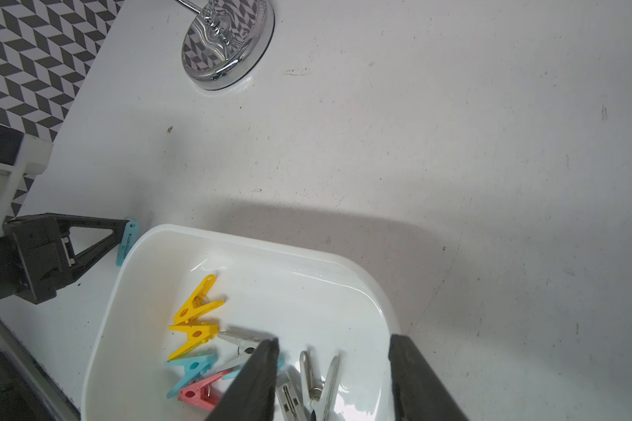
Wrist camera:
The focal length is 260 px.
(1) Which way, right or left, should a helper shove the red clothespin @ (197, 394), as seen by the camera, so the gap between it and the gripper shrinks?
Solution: right
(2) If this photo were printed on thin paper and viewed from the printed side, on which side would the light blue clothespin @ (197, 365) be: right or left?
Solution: left
